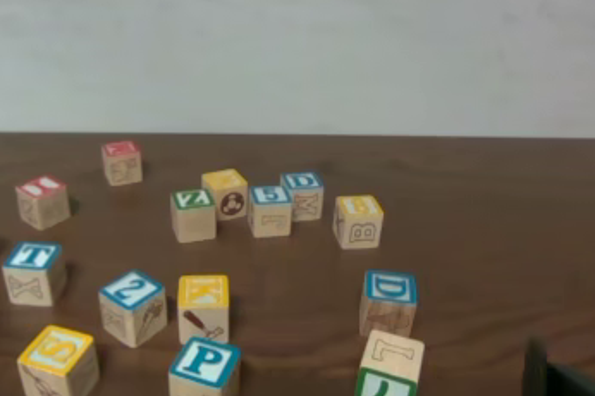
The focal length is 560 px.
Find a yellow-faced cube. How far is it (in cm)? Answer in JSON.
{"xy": [356, 219], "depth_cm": 42.7}
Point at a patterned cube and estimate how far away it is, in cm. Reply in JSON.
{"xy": [131, 298], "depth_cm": 33.3}
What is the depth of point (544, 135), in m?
0.644
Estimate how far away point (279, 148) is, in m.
0.600
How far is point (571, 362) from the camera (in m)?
0.343
